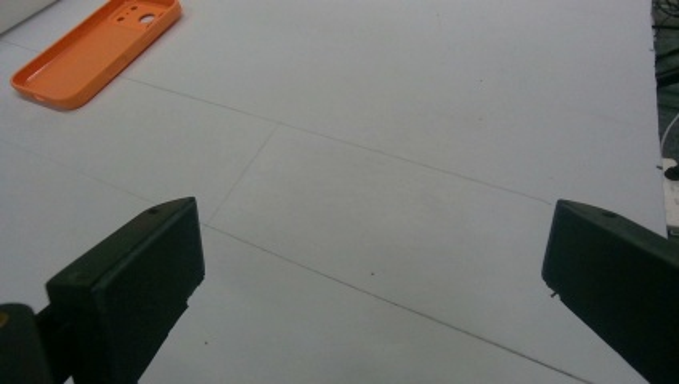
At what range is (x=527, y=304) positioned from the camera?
178 mm

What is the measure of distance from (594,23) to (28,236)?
0.463m

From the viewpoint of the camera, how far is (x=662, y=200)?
205 millimetres

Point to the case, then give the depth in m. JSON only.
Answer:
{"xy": [96, 50], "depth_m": 0.321}

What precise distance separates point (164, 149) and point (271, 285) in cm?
13.6

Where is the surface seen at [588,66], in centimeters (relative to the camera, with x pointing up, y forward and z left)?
(9.9, 27.2, -19.7)

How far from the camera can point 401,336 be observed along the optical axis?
0.173 metres

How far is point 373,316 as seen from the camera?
18.0 cm

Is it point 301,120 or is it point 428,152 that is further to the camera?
point 301,120

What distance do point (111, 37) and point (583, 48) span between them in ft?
1.390

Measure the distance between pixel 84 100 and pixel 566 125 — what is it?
370mm

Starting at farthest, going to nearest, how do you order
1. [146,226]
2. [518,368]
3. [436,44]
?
[436,44] → [518,368] → [146,226]

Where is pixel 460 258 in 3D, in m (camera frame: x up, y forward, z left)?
(-0.037, 0.194, -0.068)

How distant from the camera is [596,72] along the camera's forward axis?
10.54 inches

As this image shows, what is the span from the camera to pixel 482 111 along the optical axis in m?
0.254

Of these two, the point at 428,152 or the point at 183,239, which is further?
the point at 428,152

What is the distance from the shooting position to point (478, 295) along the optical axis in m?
0.182

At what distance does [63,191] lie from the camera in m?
0.237
